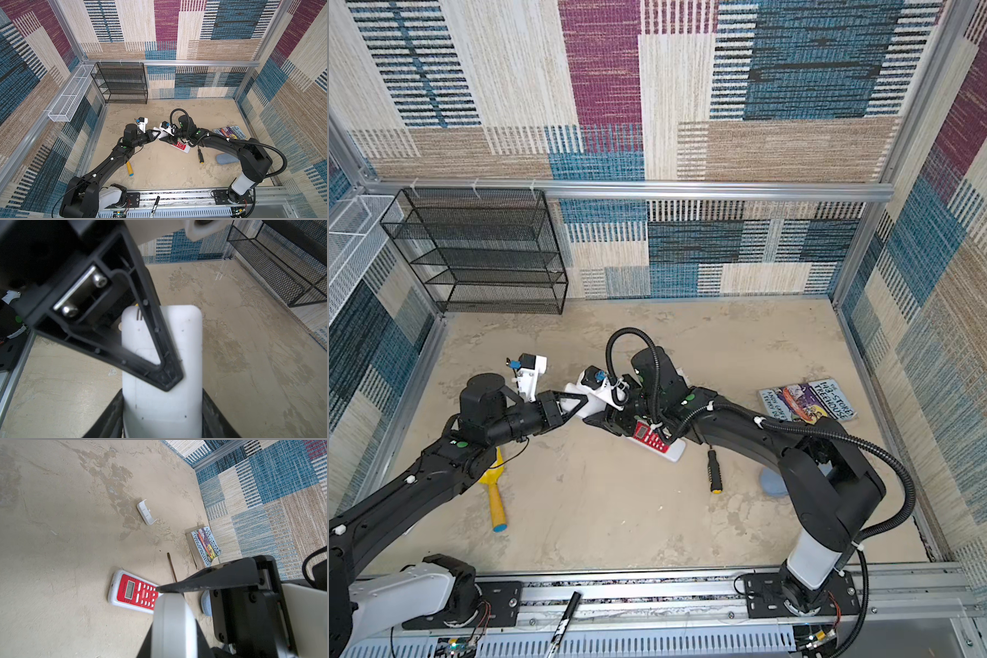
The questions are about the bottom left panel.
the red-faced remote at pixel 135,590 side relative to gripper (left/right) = left
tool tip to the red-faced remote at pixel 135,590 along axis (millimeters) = 149
